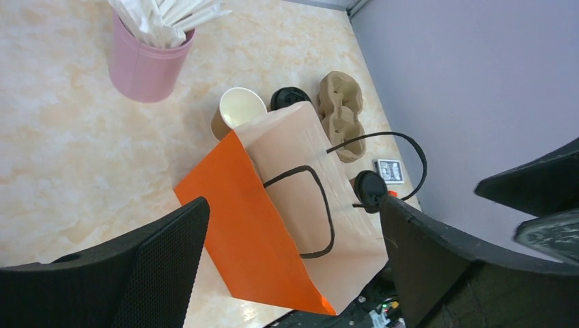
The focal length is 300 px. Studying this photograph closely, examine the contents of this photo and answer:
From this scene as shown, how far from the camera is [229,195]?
0.351 m

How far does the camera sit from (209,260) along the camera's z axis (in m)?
0.495

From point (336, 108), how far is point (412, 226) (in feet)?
1.919

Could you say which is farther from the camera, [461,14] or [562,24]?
[461,14]

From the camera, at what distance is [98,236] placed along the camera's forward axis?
42.2 cm

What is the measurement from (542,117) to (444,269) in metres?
0.759

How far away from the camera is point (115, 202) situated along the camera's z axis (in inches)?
17.56

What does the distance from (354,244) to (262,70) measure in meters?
0.469

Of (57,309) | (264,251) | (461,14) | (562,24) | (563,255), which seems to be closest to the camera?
(57,309)

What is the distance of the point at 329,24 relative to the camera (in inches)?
34.00

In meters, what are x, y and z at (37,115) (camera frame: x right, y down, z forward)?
(-0.373, -0.071, 0.424)

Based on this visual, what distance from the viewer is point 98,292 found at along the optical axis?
6.5 cm

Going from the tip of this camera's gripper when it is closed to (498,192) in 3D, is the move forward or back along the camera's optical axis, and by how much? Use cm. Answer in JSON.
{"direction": "forward", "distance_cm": 7.3}

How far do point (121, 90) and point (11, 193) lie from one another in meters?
0.209

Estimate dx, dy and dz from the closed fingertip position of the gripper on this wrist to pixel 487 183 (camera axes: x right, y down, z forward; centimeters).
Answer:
(14.6, -0.5, 7.2)

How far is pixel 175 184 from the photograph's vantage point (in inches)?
19.71

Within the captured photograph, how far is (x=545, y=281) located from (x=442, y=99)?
857 mm

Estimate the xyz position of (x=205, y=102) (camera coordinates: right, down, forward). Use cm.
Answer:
(-17.3, -11.9, 57.5)

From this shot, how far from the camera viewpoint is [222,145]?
1.040 ft

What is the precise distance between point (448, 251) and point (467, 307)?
0.015m

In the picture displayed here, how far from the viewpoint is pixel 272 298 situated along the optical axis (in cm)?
37.7

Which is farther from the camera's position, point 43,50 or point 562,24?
point 562,24

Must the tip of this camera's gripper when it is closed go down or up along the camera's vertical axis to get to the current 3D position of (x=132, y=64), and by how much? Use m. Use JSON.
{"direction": "up", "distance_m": 0.162}

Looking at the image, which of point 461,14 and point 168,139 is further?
point 461,14

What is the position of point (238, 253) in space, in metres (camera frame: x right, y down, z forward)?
(-0.076, 0.122, 0.400)

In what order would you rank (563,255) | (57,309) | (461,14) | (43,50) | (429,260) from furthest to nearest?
(461,14) → (43,50) → (563,255) → (429,260) → (57,309)

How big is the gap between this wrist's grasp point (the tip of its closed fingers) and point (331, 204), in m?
0.222
